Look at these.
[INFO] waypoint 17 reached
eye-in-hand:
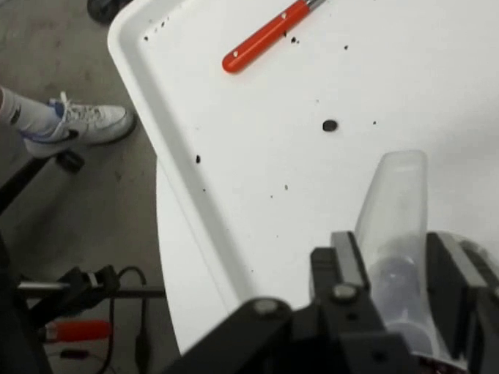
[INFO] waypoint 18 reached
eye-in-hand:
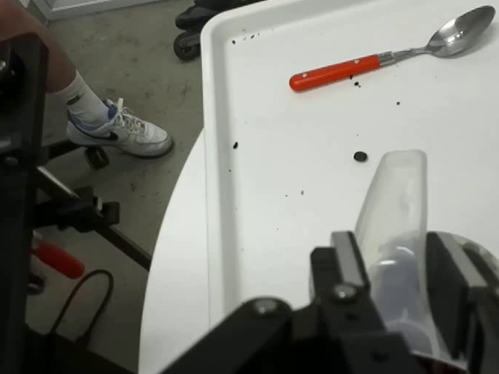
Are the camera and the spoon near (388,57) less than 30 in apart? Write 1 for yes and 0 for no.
1
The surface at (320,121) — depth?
about 19.4 in
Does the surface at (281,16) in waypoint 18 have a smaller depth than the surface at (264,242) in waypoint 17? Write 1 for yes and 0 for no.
0
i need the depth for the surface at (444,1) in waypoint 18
about 20.6 in
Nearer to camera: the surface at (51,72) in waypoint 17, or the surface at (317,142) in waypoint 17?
the surface at (317,142) in waypoint 17
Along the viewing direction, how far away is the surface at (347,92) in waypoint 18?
about 19.7 in
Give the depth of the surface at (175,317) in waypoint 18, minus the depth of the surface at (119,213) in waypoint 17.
-37.8 in
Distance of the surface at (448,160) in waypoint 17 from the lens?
about 14.5 in
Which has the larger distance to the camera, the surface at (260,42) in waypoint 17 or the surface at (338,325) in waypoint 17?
the surface at (260,42) in waypoint 17
